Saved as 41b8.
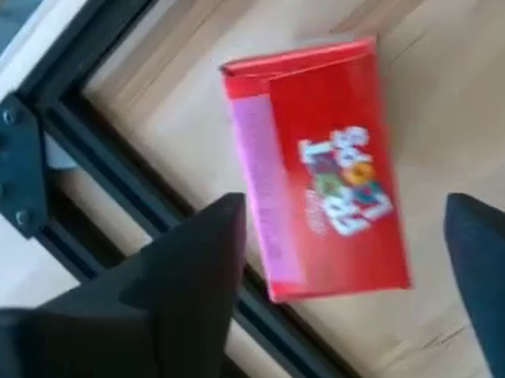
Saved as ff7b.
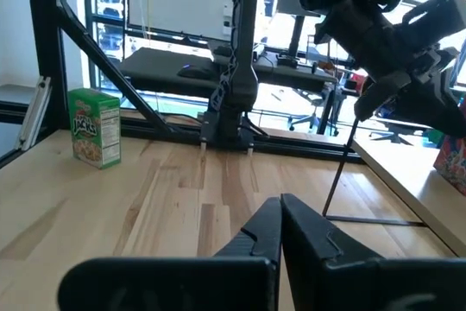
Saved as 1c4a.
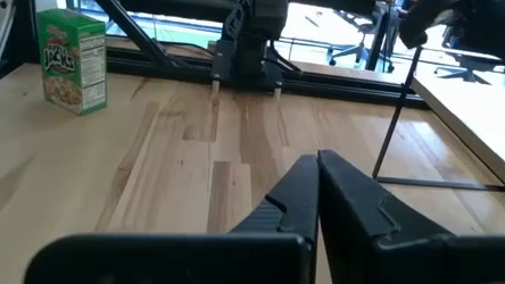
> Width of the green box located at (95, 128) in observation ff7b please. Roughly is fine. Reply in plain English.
Edge to edge, the green box located at (95, 128) in observation ff7b spans 3 inches.
